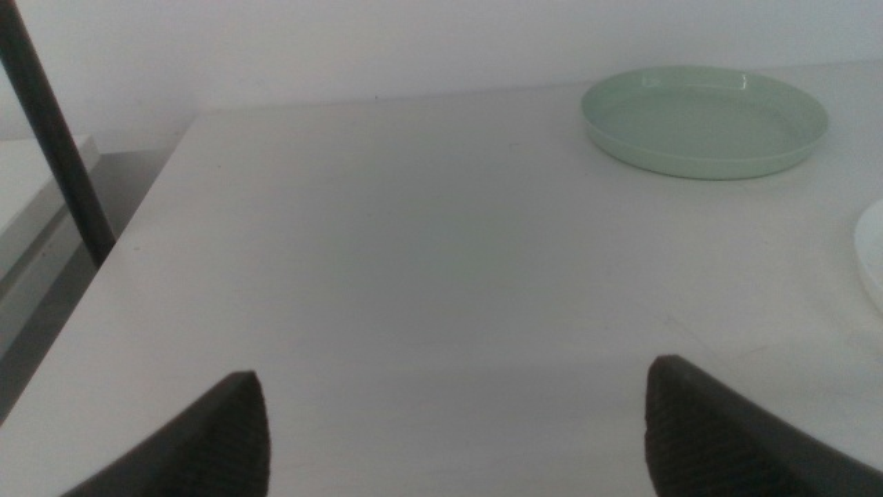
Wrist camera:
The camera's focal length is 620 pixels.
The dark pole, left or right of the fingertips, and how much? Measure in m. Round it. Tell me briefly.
About 0.23 m to the left.
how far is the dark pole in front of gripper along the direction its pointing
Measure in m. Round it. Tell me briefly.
0.27 m more.
